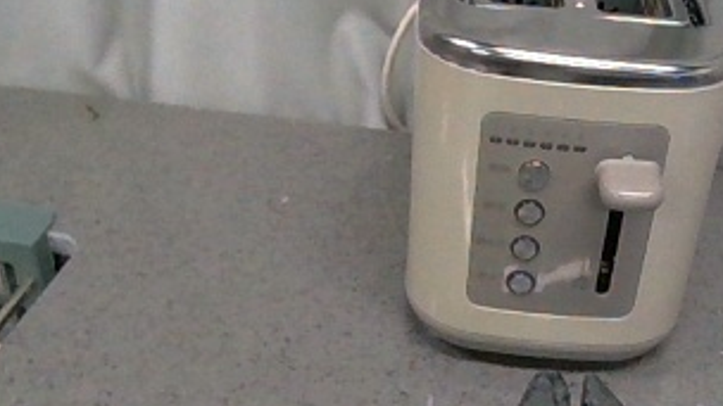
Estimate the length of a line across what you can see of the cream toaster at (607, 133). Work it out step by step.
True size ≈ 14.3 cm
Endpoints: (413, 123), (722, 140)
Apparent size = √((722 − 413)² + (140 − 123)²) = 309 px
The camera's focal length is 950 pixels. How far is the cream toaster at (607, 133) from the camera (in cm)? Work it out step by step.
Distance = focal length × true size ÷ apparent size = 950 × 14.3 ÷ 309 = 44.0 cm
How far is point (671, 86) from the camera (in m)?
0.412
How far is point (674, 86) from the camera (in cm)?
41.2
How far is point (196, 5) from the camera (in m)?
0.696
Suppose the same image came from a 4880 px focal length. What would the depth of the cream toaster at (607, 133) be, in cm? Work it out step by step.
Distance = focal length × true size ÷ apparent size = 4880 × 14.3 ÷ 309 = 225.8 cm
